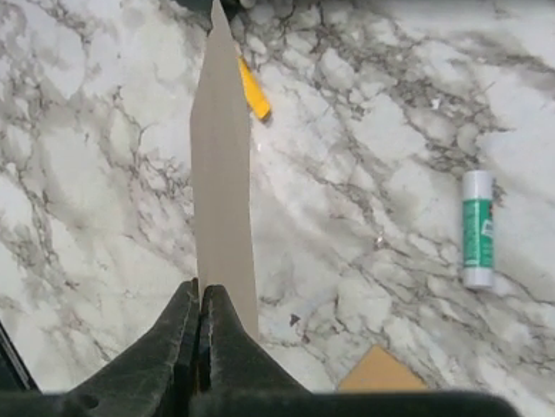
Q: Point (x=77, y=362) closer than point (x=548, y=293)?
A: No
Q: Give me the depth of point (x=113, y=23). Use centimetres.
A: 53.3cm
Q: At what distance from the camera does point (x=247, y=62) appear? Use centimetres.
A: 48.7cm
Q: What distance is there between point (x=548, y=293) and point (x=247, y=62)? Use centimetres.
A: 29.5cm
Q: Camera distance of point (x=403, y=162)? Use centimetres.
A: 43.7cm
